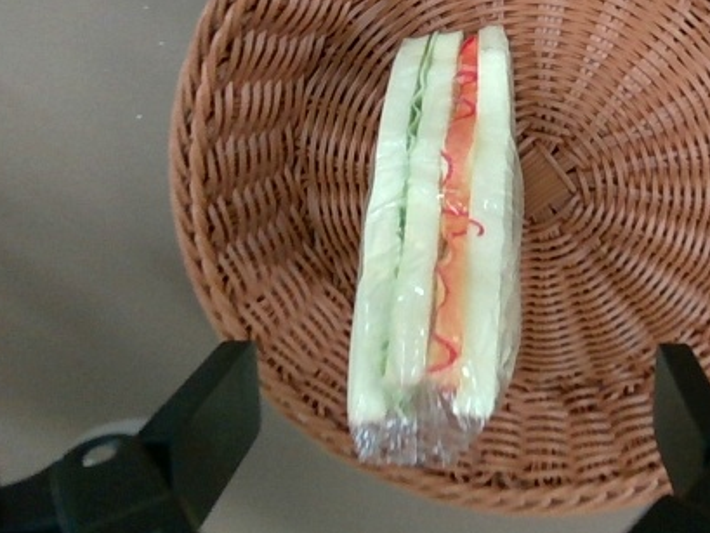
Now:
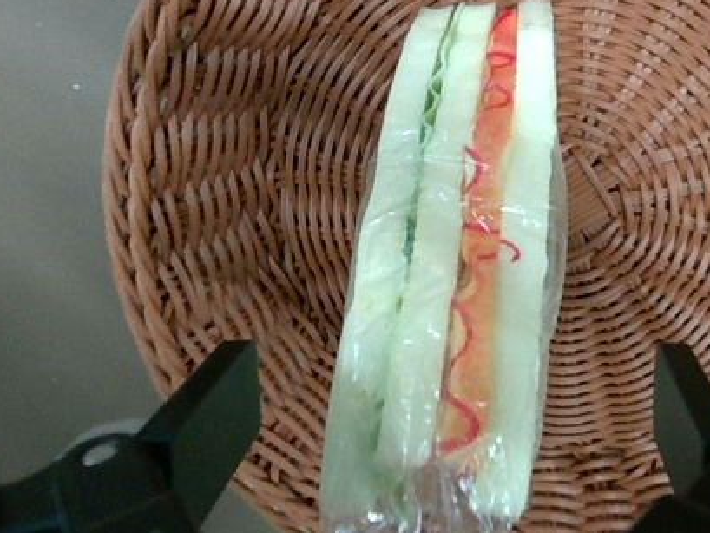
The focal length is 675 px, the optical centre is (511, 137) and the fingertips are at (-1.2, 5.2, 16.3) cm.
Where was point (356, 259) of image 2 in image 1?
[363, 242]
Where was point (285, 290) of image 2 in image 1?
[317, 268]
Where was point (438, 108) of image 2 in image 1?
[419, 121]
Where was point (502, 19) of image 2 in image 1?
[467, 45]
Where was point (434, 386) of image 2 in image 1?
[420, 328]
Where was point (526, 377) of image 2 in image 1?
[489, 318]
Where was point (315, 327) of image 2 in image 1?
[344, 295]
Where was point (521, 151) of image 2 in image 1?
[483, 151]
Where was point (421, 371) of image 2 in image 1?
[411, 318]
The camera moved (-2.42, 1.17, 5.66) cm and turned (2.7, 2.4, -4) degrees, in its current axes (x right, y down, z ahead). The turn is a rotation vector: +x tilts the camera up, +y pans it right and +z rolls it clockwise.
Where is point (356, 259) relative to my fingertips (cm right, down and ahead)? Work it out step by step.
Match in image 1: (363, 242)
Lens distortion: small
With the camera's turn undone = (363, 242) rotated by (-2.7, -2.4, 4) degrees = (323, 264)
Disparity in x = 323 - 356 = -33 px
Pixels from centre = 323 - 511 = -188 px
Depth = (focal length * move right - pixels from centre * move ahead) / disparity = (675 * (-2.42) - (-188) * 5.66) / (-33) = (-1633.5 - (-1064.08)) / (-33) = -569.42 / (-33) = 17.3 cm
Right of the camera = (x - centre x) * depth / focal length = (356 - 511) * 17.3 / 675 = -4.0 cm
Down from the camera = (y - centre y) * depth / focal length = (259 - 137) * 17.3 / 675 = 3.1 cm
Offset = (right, down, depth) - fingertips = (-4.0, 3.1, 17.3) - (-1.2, 5.2, 16.3) = (-2.8, -2.1, 1.0) cm
Between the fingers? no
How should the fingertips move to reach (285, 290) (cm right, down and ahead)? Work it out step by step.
Match in image 1: (317, 268)
Lens distortion: small
With the camera's turn undone = (317, 268) rotated by (-2.7, -2.4, 4) degrees = (274, 288)
Disparity in x = 274 - 285 = -11 px
Pixels from centre = 274 - 511 = -237 px
Depth = (focal length * move right - pixels from centre * move ahead) / disparity = (675 * (-2.42) - (-237) * 5.66) / (-11) = (-1633.5 - (-1341.42)) / (-11) = -292.08 / (-11) = 26.6 cm
Right of the camera = (x - centre x) * depth / focal length = (285 - 511) * 26.6 / 675 = -8.9 cm
Down from the camera = (y - centre y) * depth / focal length = (290 - 137) * 26.6 / 675 = 6.0 cm
Offset = (right, down, depth) - fingertips = (-8.9, 6.0, 26.6) - (-1.2, 5.2, 16.3) = (-7.7, 0.8, 10.3) cm
Between the fingers? no
